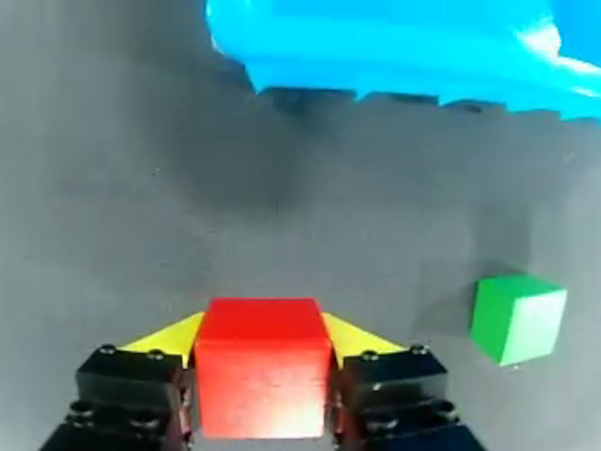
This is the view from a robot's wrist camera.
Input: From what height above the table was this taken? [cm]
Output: roughly 13.8 cm
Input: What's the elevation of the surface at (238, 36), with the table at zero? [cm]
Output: roughly 7.1 cm
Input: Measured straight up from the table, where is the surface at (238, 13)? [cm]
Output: roughly 7.2 cm
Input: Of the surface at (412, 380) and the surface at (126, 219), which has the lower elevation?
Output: the surface at (126, 219)
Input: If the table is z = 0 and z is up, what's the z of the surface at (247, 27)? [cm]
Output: roughly 7.2 cm
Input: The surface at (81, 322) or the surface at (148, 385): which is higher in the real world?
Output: the surface at (148, 385)
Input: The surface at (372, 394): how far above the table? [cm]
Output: roughly 7.2 cm
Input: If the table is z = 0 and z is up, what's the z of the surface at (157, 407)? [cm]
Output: roughly 7.3 cm
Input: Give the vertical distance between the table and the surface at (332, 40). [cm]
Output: roughly 7.1 cm
